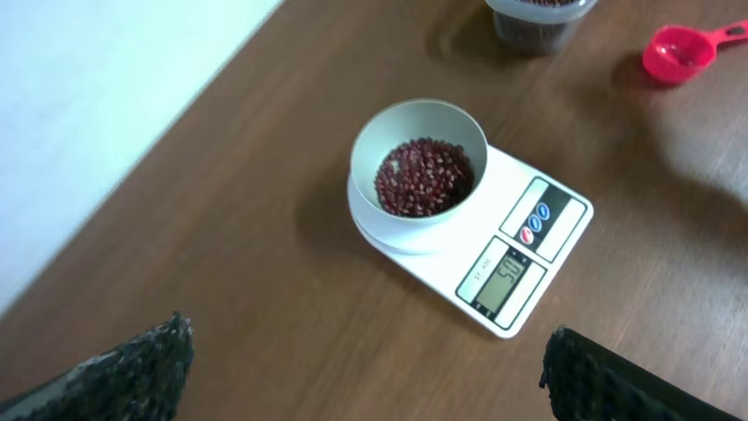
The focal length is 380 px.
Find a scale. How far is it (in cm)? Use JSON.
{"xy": [486, 257], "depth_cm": 34.9}
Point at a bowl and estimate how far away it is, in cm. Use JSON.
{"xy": [416, 118], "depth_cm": 36.8}
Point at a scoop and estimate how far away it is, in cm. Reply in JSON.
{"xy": [681, 48], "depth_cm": 39.4}
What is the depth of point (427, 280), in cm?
35.1
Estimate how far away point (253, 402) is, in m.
0.366
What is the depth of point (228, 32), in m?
0.551
